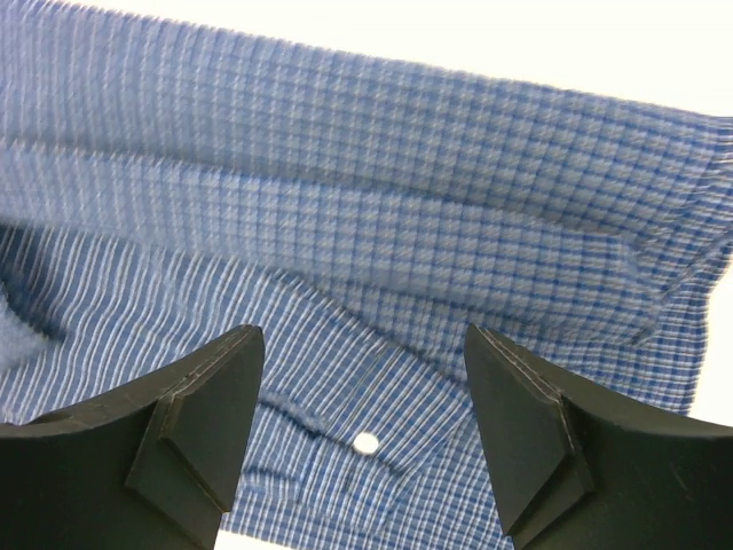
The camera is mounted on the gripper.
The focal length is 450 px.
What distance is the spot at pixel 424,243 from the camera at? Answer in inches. 8.4
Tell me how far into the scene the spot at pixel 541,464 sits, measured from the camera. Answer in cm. 8.6
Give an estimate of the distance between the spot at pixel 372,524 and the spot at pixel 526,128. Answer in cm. 22.1
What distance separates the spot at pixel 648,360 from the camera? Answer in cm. 22.1
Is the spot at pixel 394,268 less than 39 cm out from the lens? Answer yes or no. yes
